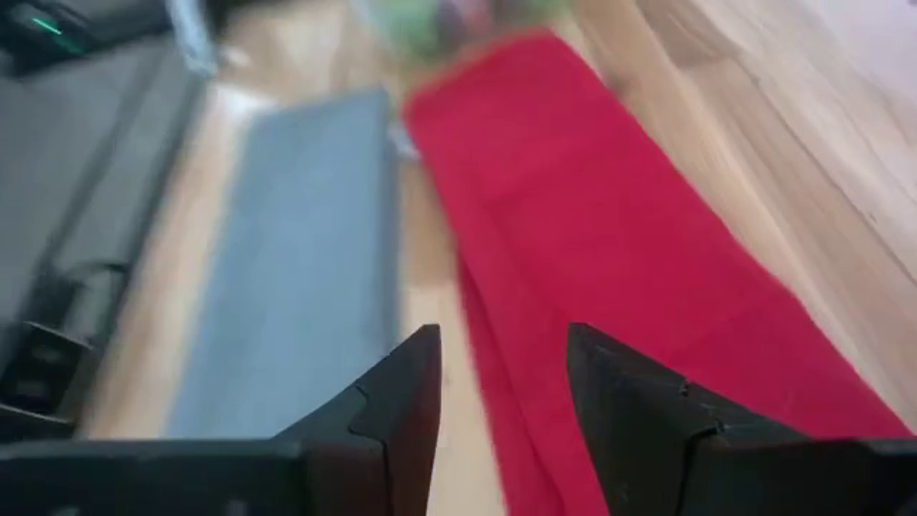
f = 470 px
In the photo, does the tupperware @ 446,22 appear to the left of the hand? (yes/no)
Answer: yes
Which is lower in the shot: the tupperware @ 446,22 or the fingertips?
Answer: the fingertips
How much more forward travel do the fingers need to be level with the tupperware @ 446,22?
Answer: 0.269m
